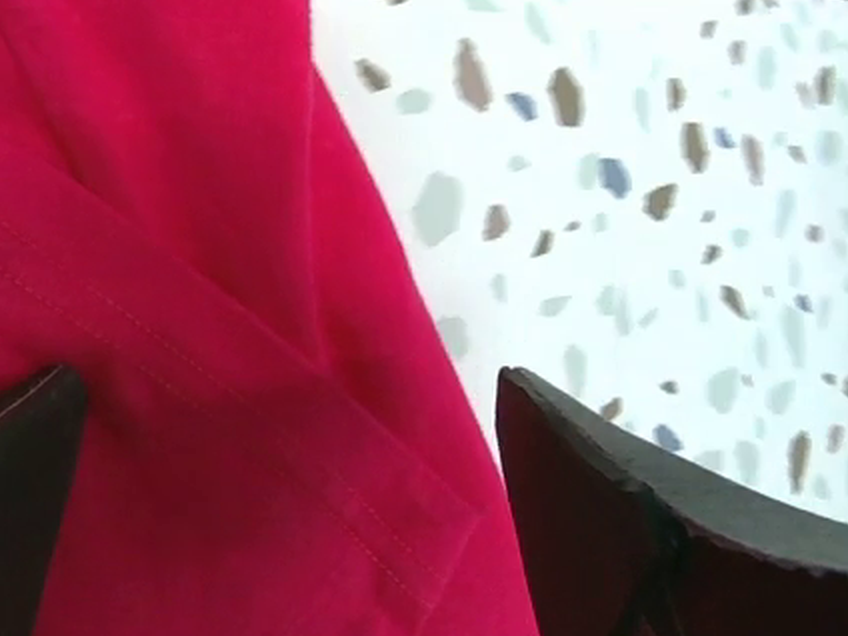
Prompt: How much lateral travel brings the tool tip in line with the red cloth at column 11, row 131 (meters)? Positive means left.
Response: +0.051

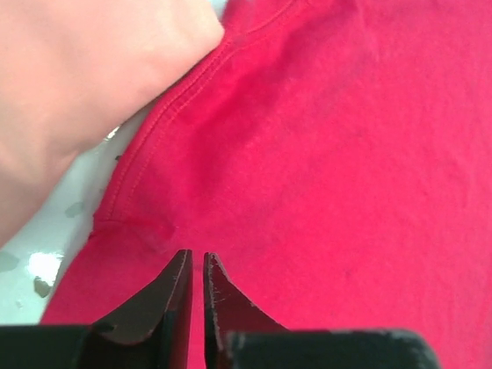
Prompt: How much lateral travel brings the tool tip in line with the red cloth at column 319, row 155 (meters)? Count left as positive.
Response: -0.090

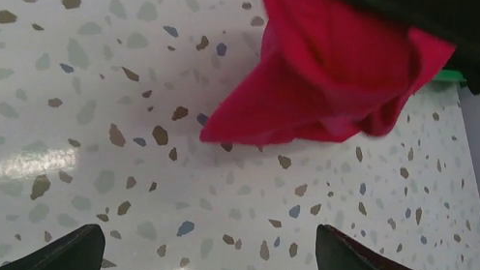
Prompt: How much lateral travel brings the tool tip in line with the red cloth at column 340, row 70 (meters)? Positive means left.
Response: -0.050

